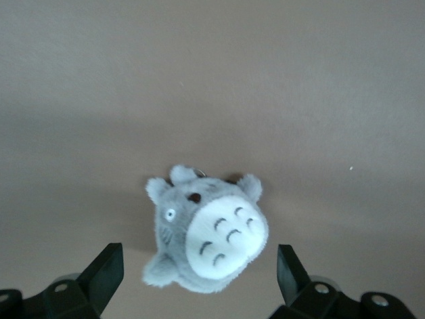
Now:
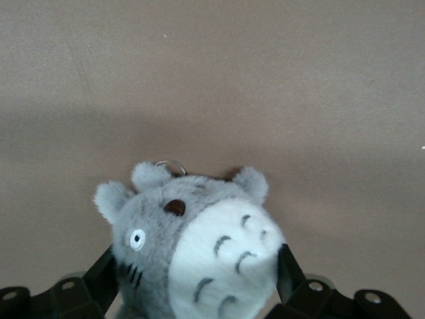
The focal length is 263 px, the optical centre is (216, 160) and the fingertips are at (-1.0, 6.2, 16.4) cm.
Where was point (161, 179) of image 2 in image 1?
[190, 178]
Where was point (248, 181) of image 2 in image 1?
[246, 185]
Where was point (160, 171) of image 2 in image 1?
[190, 173]
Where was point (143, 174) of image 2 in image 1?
[178, 174]
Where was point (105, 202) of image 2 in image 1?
[152, 190]
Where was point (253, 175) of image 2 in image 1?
[251, 181]
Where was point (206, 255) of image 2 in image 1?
[209, 228]
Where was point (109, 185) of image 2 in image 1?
[156, 180]
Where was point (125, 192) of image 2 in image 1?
[165, 185]
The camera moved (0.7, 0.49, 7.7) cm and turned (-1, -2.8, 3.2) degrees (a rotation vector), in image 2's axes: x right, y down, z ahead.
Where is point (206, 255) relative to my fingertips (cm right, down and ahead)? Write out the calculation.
Same point in image 1: (209, 228)
Lens distortion: small
With the camera's turn undone = (209, 228) rotated by (1, 2.8, -3.2) degrees = (226, 223)
Parallax in y = 223 - 255 = -32 px
Pixels from centre = 223 - 160 = 63 px
Depth = (focal length * move down - pixels from centre * move ahead) / parallax = (263 * 0.49 - 63 * 7.7) / (-32) = (128.87 - 485.1) / (-32) = -356.23 / (-32) = 11.1 cm
Right of the camera = (x - centre x) * depth / focal length = (206 - 216) * 11.1 / 263 = -0.4 cm
Down from the camera = (y - centre y) * depth / focal length = (255 - 160) * 11.1 / 263 = 4.0 cm
Offset = (right, down, depth) - fingertips = (-0.4, 4.0, 11.1) - (-1.0, 6.2, 16.4) = (0.6, -2.2, -5.3) cm
Is that point where the fingertips would close? no
